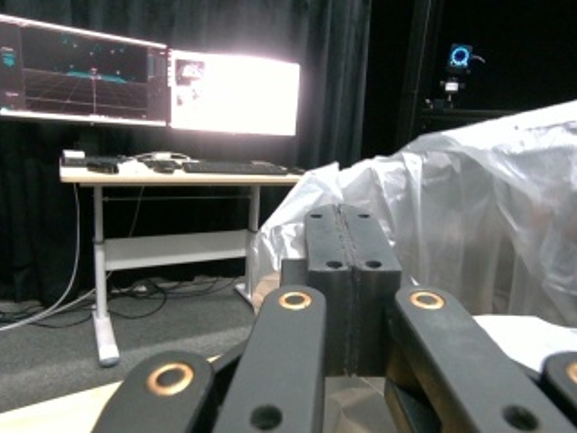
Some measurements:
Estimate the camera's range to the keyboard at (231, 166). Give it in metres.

1.692 m.

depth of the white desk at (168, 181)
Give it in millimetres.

1421 mm.

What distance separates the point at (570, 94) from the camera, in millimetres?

1073 mm.

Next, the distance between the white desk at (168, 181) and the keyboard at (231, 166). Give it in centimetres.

34.1 cm.

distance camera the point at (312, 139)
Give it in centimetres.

236.2 cm.

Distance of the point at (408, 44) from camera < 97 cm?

No.

